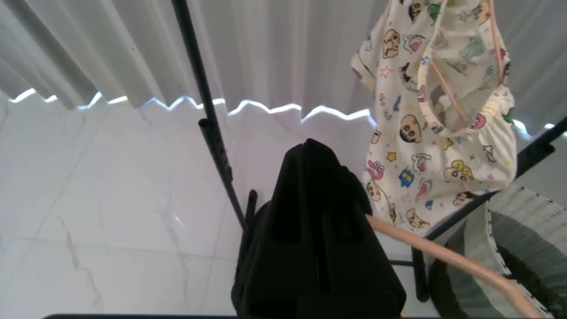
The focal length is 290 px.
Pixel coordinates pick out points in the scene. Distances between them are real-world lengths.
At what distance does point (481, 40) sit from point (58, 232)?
1.590m

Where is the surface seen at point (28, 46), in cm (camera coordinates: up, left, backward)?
(52.6, 116.3, -130.1)

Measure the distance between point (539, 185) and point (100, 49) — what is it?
7.138ft

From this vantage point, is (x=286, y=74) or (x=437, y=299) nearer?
(x=437, y=299)

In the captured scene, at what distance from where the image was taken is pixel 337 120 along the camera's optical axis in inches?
61.02

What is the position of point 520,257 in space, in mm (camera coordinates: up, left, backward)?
(-350, -863, -1023)

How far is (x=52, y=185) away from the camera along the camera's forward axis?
1.359m

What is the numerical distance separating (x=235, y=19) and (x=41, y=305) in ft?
4.349

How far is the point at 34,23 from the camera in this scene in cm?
125.3

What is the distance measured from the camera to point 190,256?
1.194m

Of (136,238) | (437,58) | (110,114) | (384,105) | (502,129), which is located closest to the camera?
(502,129)

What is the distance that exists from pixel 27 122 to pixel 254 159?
1.264 metres

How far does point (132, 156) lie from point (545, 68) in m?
1.882

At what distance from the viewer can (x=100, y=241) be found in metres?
1.214

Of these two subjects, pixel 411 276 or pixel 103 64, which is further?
pixel 103 64

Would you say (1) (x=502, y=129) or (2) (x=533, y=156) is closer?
(1) (x=502, y=129)

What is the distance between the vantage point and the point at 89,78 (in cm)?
147.6

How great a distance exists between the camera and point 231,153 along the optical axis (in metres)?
1.462

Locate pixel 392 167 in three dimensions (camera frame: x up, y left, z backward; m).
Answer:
(-0.017, -0.262, -0.676)

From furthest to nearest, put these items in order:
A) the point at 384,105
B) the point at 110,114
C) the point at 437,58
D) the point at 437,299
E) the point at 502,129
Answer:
the point at 110,114, the point at 437,299, the point at 384,105, the point at 437,58, the point at 502,129

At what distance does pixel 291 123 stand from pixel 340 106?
26.9 cm

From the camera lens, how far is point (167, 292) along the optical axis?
1120 millimetres

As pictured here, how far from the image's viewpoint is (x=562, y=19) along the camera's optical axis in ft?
3.192
